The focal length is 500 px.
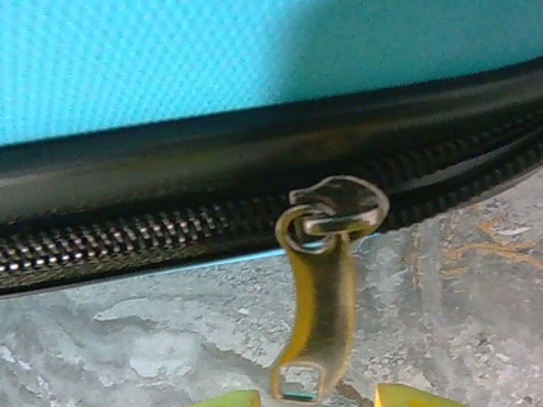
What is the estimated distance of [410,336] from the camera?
6.23 inches

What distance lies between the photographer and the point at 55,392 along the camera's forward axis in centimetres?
17.3

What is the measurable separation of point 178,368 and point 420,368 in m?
0.080

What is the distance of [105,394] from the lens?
0.170 m

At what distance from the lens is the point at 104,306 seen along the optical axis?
176 millimetres

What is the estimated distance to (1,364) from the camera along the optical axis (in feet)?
0.584

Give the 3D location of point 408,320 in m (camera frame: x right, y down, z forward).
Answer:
(0.045, 0.039, 0.160)

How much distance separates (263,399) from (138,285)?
0.191 ft

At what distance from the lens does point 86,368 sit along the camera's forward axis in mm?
173

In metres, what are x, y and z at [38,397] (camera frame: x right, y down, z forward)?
(-0.079, 0.066, 0.173)

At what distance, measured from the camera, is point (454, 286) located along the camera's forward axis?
159 mm

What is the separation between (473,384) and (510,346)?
17 mm

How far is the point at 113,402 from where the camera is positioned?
16.9 centimetres

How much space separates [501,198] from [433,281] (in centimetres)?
3.7

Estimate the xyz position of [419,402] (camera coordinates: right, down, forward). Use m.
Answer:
(0.025, 0.033, 0.080)

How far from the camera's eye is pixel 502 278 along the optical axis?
0.516ft

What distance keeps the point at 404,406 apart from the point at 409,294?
0.282ft

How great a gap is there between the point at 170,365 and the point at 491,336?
0.106 meters
